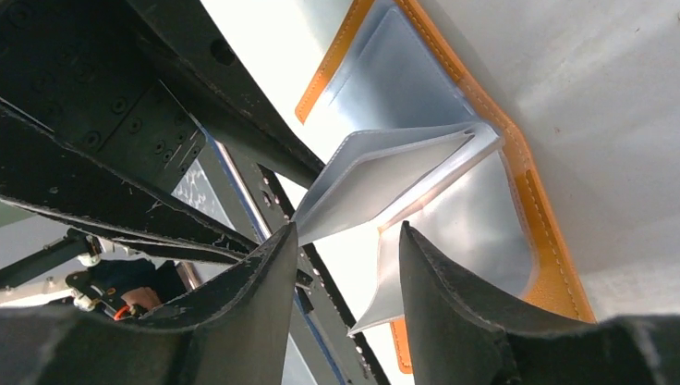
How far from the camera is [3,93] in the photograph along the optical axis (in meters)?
0.108

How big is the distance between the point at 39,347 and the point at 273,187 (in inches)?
11.11

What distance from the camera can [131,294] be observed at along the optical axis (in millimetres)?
948

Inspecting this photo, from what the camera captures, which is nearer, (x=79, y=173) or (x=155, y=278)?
(x=79, y=173)

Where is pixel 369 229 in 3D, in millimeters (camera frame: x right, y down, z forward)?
(17, 22, 233)

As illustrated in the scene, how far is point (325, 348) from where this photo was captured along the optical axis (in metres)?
0.349

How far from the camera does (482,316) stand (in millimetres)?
70

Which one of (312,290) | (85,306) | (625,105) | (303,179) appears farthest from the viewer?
(85,306)

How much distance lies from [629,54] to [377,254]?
0.160 m

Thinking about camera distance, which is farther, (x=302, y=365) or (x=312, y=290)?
(x=302, y=365)

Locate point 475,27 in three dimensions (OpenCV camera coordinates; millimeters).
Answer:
(47, -58, 137)

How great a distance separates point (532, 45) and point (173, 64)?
0.377 feet

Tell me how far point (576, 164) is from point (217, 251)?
127 mm

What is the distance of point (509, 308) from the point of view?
75 mm

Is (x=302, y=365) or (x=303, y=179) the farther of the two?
(x=302, y=365)

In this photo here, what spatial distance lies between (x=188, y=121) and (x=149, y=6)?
63 millimetres

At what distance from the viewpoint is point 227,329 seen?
58mm

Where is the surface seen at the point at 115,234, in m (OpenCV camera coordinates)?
(-0.084, 0.016, 0.151)

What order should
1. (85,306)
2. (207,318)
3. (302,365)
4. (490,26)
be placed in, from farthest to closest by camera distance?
(85,306)
(302,365)
(490,26)
(207,318)

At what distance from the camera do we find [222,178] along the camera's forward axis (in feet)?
1.265

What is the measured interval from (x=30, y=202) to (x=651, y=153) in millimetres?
173

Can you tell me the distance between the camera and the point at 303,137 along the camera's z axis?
25.0cm

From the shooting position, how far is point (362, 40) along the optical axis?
16.8cm
